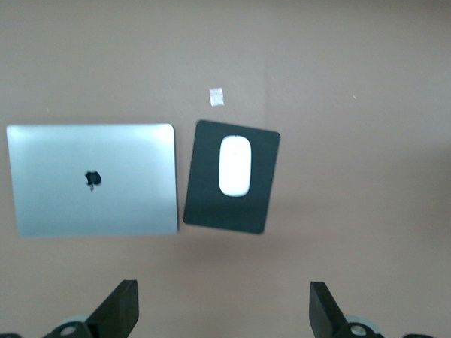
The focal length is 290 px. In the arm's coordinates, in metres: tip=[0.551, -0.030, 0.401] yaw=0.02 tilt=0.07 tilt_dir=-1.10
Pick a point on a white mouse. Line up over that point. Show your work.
White mouse: pixel (236, 154)
Where the gripper would land: (231, 179)
Offset right in the image ≈ 0.010 m
Offset up in the image ≈ 0.049 m
Image right, in the arm's axes = (cos(yaw), sin(yaw)) = (cos(0.02), sin(0.02)) = (1.000, 0.020)
Image up, in the arm's axes = (-sin(yaw), cos(yaw)) = (-0.020, 1.000)
Move = offset right · image right + offset up · image up = 0.010 · (1.000, 0.020) + 0.049 · (-0.020, 1.000) = (0.009, 0.049) m
Target = tip + move = (0.551, -0.030) + (0.009, 0.049) = (0.560, 0.019) m
Length of the move = √(0.009² + 0.049²) = 0.050 m
Already lined up (within 0.02 m)? 0.050 ≥ 0.02, so no
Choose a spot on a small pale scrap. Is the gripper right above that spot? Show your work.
Small pale scrap: pixel (216, 92)
Where the gripper would land: (231, 179)
Offset right in the image ≈ -0.026 m
Offset up in the image ≈ 0.166 m
Image right, in the arm's axes = (cos(yaw), sin(yaw)) = (cos(0.02), sin(0.02)) = (1.000, 0.020)
Image up, in the arm's axes = (-sin(yaw), cos(yaw)) = (-0.020, 1.000)
Move = offset right · image right + offset up · image up = -0.026 · (1.000, 0.020) + 0.166 · (-0.020, 1.000) = (-0.029, 0.165) m
Target = tip + move = (0.551, -0.030) + (-0.029, 0.165) = (0.522, 0.135) m
Length of the move = √((-0.029)² + 0.165²) = 0.168 m
Lined up (within 0.02 m)? 0.168 ≥ 0.02, so no
